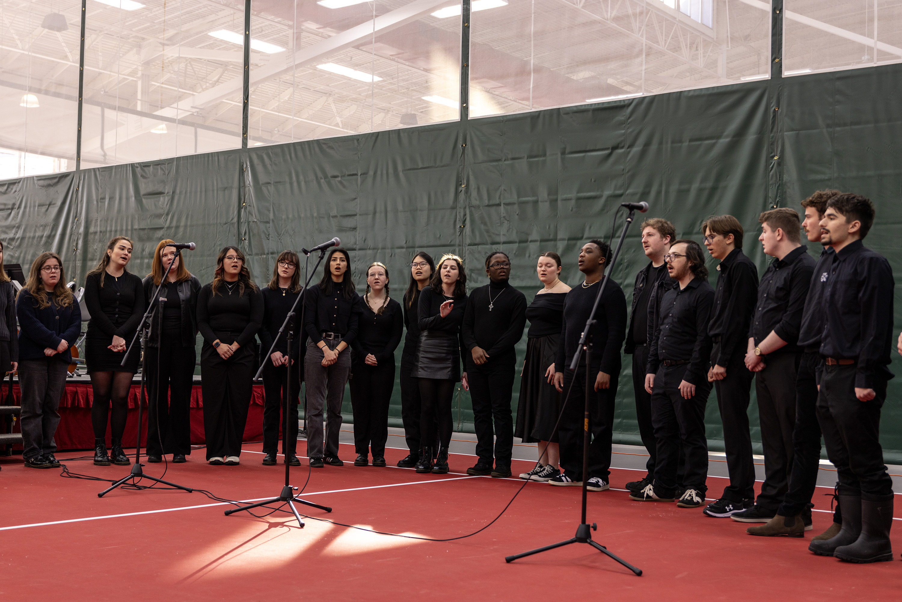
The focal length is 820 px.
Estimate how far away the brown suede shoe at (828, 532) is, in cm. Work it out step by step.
Opposite edges: (814, 541), (838, 522)
True span parallel to the image plane ≈ 12.7 cm
Span in pixels = √((838 − 814)² + (541 − 522)²) = 31 px
Depth = focal length × true span / span in pixels = 820 × 12.7 / 31 = 335.9 cm
